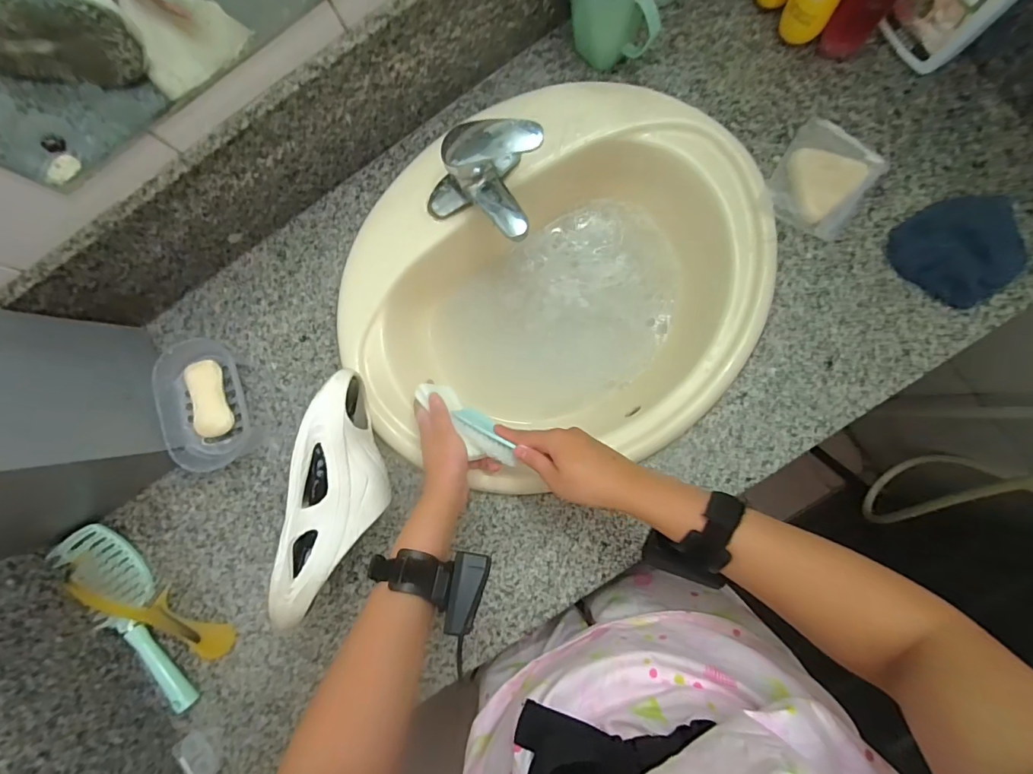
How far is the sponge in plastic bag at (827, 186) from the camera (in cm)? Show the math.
Edges: (851, 136), (788, 224)
Actual size parallel to the image plane ≈ 12.3 cm
Size in the image = √((851 - 788)² + (224 - 136)²) = 108 px
Focal length ≈ 460 px
Depth = focal length × actual size / size in the image = 460 × 12.3 / 108 = 52.4 cm
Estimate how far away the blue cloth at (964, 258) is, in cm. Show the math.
Edges: (884, 251), (1026, 251)
Actual size parallel to the image plane ≈ 15.2 cm
Size in the image = 1026 - 884 = 142 px
Depth = focal length × actual size / size in the image = 460 × 15.2 / 142 = 49.2 cm
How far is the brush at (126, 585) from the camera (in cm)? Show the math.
Edges: (72, 532), (199, 697)
Actual size parallel to the image plane ≈ 25.7 cm
Size in the image = √((199 - 72)² + (697 - 532)²) = 208 px
Depth = focal length × actual size / size in the image = 460 × 25.7 / 208 = 56.8 cm
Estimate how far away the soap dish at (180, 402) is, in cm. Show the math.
Edges: (186, 340), (216, 470)
Actual size parallel to the image plane ≈ 16.5 cm
Size in the image = √((216 - 186)² + (470 - 340)²) = 133 px
Depth = focal length × actual size / size in the image = 460 × 16.5 / 133 = 57.1 cm
